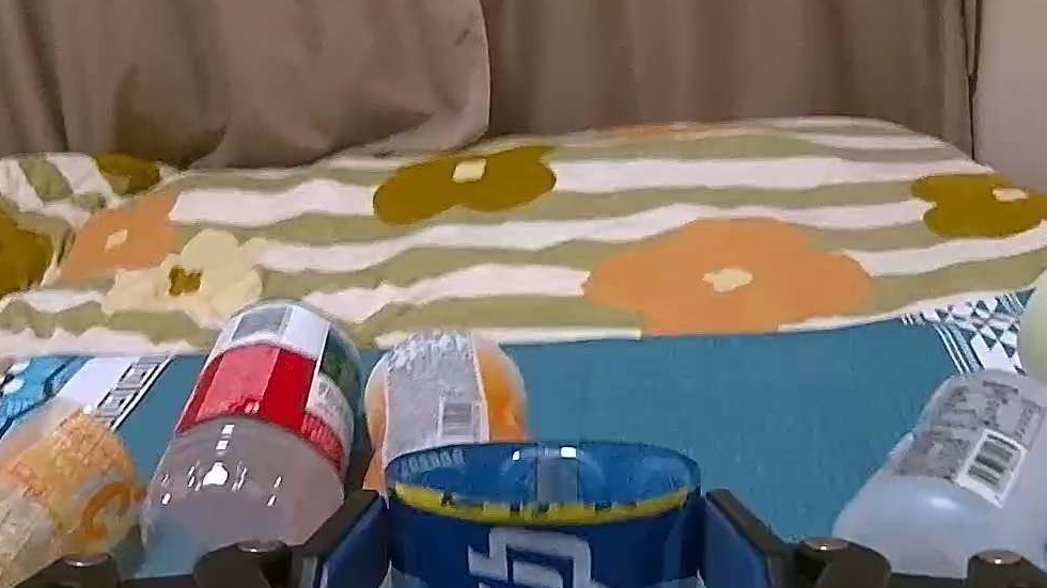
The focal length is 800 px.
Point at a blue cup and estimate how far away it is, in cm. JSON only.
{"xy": [545, 567], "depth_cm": 11.3}
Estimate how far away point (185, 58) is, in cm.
137.9
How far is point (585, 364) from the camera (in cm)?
35.0
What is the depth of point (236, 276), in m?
0.971
